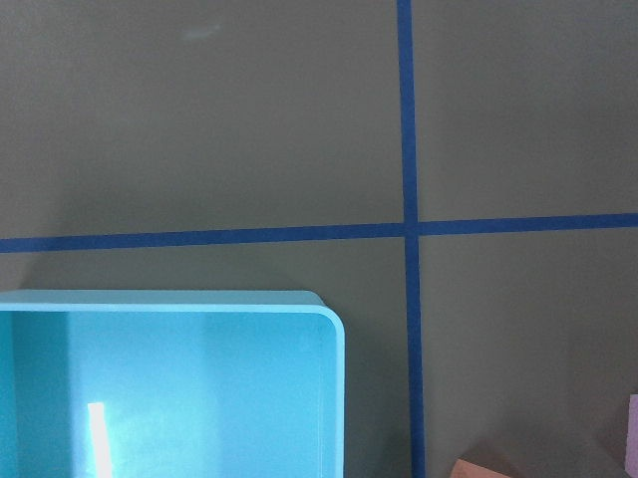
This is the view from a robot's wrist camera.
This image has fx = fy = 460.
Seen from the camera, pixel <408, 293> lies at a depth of 0.34 m.
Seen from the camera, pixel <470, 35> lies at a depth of 0.32 m.
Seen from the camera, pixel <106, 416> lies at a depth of 0.33 m.
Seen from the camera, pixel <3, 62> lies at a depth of 0.32 m.
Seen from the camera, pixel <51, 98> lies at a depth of 0.32 m.
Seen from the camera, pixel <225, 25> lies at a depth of 0.32 m.
